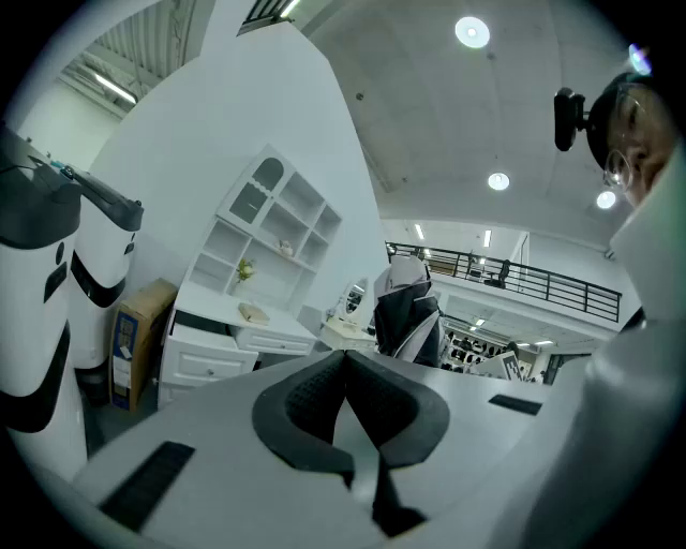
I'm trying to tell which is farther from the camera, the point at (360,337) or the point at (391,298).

the point at (360,337)

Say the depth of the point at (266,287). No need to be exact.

about 123 cm

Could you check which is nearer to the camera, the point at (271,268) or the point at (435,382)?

the point at (435,382)

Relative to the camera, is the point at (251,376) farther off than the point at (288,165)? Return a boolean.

false

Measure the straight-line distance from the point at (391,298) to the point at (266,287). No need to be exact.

about 124 cm

